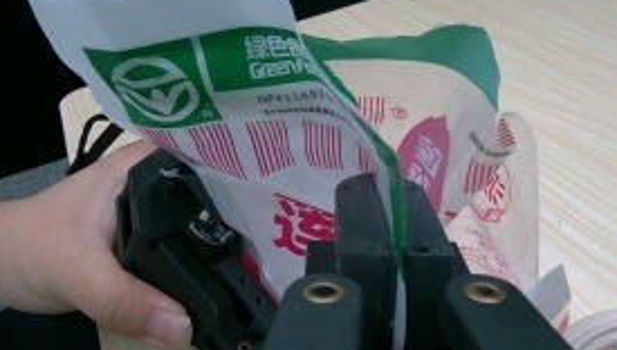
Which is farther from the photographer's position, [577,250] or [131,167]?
[577,250]

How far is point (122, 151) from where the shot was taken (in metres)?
0.223

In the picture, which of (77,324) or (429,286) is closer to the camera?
(429,286)

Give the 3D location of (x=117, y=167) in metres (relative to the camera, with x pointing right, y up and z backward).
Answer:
(-0.083, 0.003, -0.217)

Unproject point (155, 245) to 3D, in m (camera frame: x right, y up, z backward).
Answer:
(-0.055, -0.026, -0.179)

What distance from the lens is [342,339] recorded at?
63 mm

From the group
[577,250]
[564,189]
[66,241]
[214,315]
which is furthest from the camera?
[564,189]

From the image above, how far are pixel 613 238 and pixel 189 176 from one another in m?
0.238

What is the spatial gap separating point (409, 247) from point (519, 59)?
40.8 cm

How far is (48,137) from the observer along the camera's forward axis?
4.058 feet

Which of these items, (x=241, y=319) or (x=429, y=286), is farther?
(x=241, y=319)

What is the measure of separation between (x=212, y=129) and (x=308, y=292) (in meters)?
0.057

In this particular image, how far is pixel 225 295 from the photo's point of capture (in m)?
0.181

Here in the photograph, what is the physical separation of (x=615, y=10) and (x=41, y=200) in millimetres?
545

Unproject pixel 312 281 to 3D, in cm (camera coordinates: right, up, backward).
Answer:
(0.1, -1.7, -7.6)

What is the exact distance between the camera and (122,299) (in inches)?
7.18

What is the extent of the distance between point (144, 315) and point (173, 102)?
0.309 feet

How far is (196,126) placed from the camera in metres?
0.117

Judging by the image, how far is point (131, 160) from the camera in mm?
217

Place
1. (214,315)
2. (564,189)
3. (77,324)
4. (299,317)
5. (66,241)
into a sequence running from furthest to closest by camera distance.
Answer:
(77,324), (564,189), (66,241), (214,315), (299,317)

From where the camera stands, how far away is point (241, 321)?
182 millimetres

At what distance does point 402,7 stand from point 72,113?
14.22 inches

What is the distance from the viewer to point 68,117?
447 mm
